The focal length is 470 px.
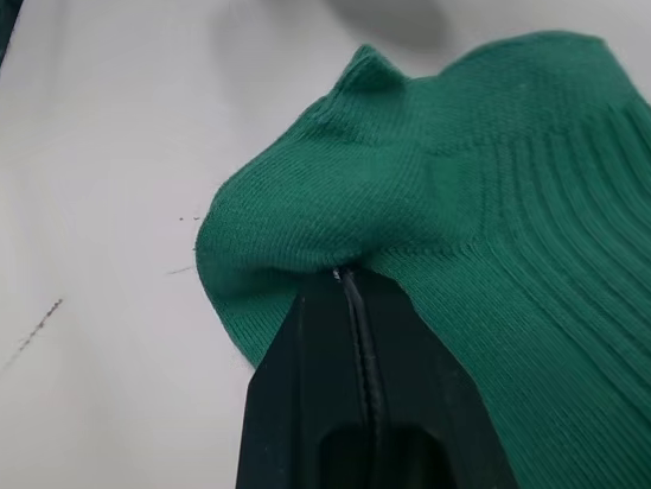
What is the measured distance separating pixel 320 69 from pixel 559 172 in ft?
0.295

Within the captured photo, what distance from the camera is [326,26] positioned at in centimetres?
17.3

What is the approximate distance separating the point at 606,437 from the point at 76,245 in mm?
136

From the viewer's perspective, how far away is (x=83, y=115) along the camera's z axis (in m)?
0.165

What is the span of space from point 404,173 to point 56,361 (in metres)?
0.098

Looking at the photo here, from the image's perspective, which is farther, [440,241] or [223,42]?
[223,42]

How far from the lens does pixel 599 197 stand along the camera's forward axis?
99 mm

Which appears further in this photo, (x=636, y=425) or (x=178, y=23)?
(x=178, y=23)

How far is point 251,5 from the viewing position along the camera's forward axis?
187 mm

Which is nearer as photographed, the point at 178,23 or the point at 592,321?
the point at 592,321

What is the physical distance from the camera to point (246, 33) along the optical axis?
177 millimetres

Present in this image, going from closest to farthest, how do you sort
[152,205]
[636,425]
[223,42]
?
[636,425] < [152,205] < [223,42]

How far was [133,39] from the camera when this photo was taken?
18.6cm

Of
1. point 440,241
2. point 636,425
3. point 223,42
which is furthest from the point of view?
point 223,42

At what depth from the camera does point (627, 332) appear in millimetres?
84

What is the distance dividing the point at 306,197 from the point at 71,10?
0.190 m

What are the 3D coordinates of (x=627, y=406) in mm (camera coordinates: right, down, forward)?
(50, 27, 78)

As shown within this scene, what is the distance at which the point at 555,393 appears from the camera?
8.2cm

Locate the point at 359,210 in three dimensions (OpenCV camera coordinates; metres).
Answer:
(0.007, -0.007, 0.091)

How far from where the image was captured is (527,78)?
0.372ft

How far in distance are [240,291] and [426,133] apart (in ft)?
0.185

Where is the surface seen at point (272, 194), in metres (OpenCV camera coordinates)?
(-0.011, -0.010, 0.095)

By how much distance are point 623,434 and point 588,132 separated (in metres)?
0.064
